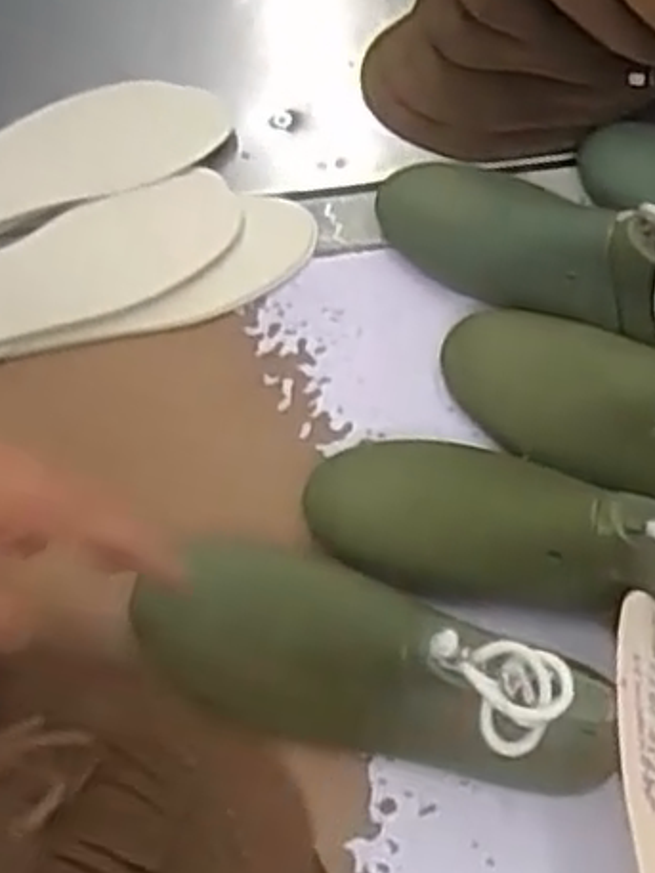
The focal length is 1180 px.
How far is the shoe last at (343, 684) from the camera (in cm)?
53.7
